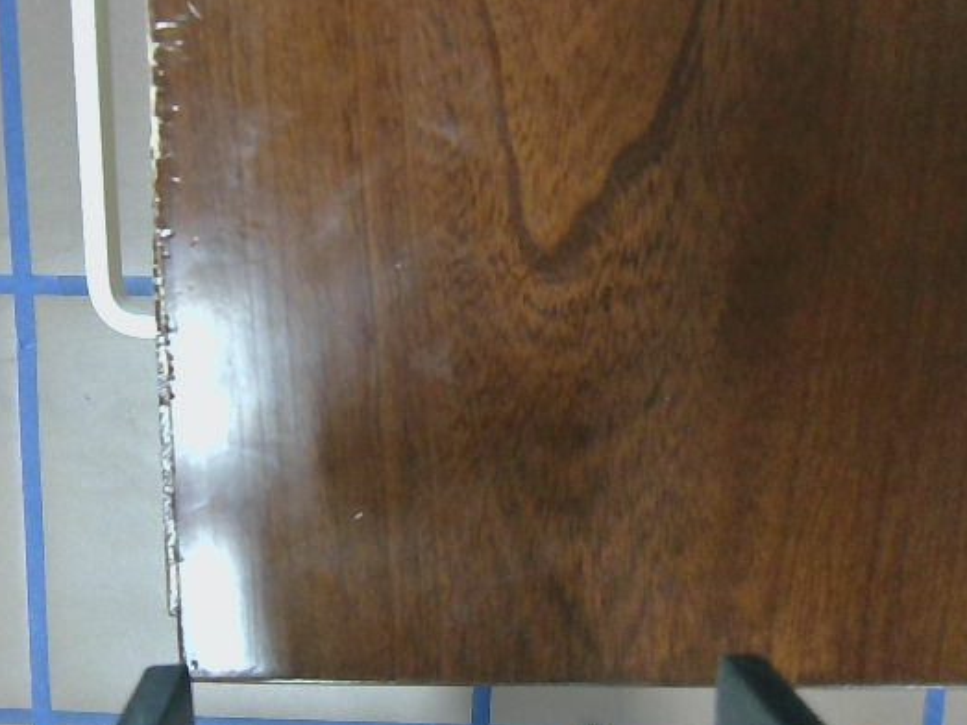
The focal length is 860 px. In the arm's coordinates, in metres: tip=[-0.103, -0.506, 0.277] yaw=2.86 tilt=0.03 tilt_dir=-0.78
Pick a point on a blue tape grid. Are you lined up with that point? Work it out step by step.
Blue tape grid: pixel (26, 285)
Spot straight below the gripper: (437, 559)
Gap right in the picture ≈ -0.202 m
Gap up in the picture ≈ 0.077 m
Picture right, in the arm's axes = (cos(yaw), sin(yaw)) = (cos(2.86), sin(2.86)) = (-0.961, 0.278)
Picture up, in the arm's axes = (-sin(yaw), cos(yaw)) = (-0.278, -0.961)
Move = gap right × picture right + gap up × picture up = -0.202 × (-0.961, 0.278) + 0.077 × (-0.278, -0.961) = (0.173, -0.130) m
Target = tip + move = (-0.103, -0.506) + (0.173, -0.130) = (0.070, -0.636) m
Distance to move = √(0.173² + (-0.130)²) = 0.216 m
Lined up (within 0.02 m)? 0.216 ≥ 0.02, so no
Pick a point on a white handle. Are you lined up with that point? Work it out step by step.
White handle: pixel (108, 298)
Spot straight below the gripper: (437, 559)
Gap right in the picture ≈ -0.105 m
Gap up in the picture ≈ 0.071 m
Picture right, in the arm's axes = (cos(yaw), sin(yaw)) = (cos(2.86), sin(2.86)) = (-0.961, 0.278)
Picture up, in the arm's axes = (-sin(yaw), cos(yaw)) = (-0.278, -0.961)
Move = gap right × picture right + gap up × picture up = -0.105 × (-0.961, 0.278) + 0.071 × (-0.278, -0.961) = (0.081, -0.097) m
Target = tip + move = (-0.103, -0.506) + (0.081, -0.097) = (-0.022, -0.603) m
Distance to move = √(0.081² + (-0.097)²) = 0.126 m
Lined up (within 0.02 m)? 0.126 ≥ 0.02, so no
